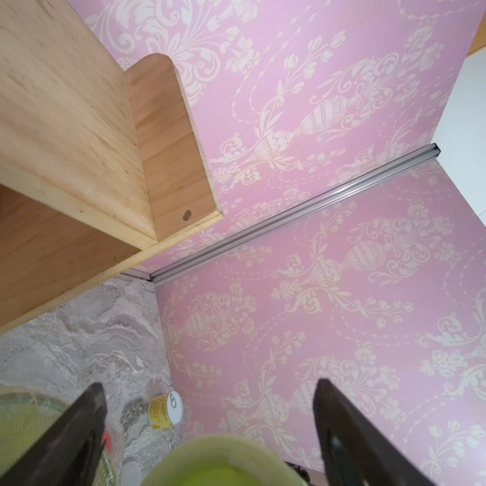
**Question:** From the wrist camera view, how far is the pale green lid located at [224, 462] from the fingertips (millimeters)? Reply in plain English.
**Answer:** Straight-line range from the fingertips to the pale green lid located at [224, 462]: 24 mm.

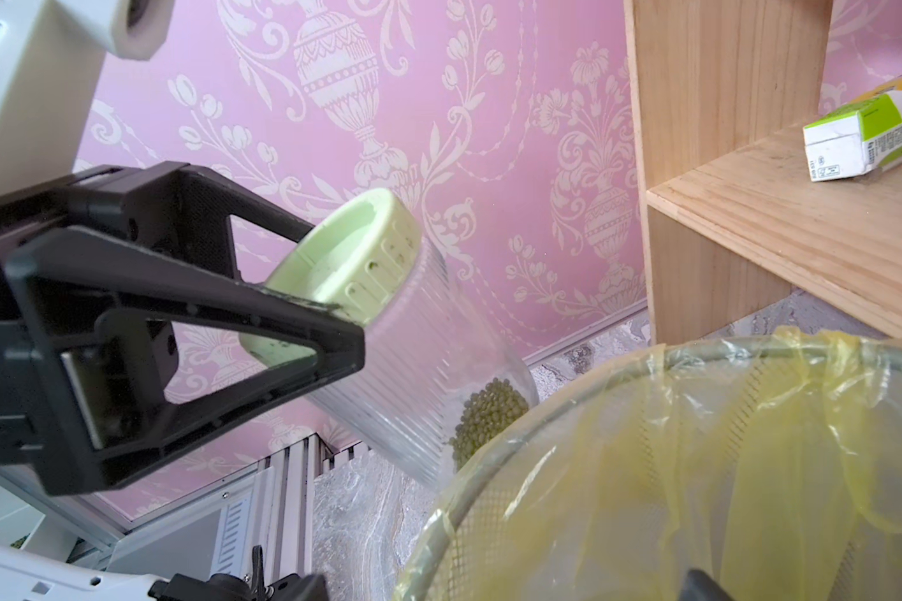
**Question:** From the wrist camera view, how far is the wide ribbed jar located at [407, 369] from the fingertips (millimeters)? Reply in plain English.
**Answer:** Straight-line range from the fingertips to the wide ribbed jar located at [407, 369]: 93 mm.

